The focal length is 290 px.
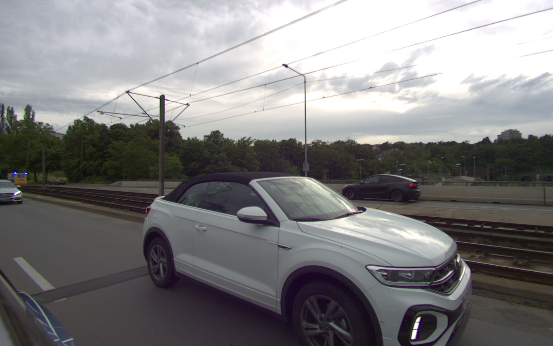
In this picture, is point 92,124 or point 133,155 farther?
point 92,124

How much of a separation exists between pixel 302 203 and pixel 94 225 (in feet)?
26.0

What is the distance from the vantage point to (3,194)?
17.7 meters

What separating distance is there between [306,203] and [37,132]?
98.1 m

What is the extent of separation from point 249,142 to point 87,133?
123ft

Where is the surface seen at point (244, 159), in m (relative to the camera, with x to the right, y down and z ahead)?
(-6.66, -2.76, 67.85)

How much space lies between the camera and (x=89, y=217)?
11.1 meters

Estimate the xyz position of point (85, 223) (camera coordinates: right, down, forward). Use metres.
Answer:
(-6.26, 1.66, 9.64)

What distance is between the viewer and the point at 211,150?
61347mm

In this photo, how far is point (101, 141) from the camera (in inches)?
2653

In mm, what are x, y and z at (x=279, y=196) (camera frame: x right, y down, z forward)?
(115, 360, 4431)

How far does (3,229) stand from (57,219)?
6.74 feet

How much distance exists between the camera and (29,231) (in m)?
8.21

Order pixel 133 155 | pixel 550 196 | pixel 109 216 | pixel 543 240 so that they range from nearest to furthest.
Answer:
pixel 543 240 → pixel 109 216 → pixel 550 196 → pixel 133 155

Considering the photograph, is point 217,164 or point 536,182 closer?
point 536,182

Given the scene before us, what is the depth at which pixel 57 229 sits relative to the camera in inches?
339

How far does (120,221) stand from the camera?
9.90 meters

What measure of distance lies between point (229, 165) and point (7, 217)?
4788 centimetres

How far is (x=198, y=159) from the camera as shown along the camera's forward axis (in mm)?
58792

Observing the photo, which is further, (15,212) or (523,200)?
(523,200)

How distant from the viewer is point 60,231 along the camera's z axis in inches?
320

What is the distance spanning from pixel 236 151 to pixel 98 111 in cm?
5029

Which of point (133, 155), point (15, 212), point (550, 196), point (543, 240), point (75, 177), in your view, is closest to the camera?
point (543, 240)
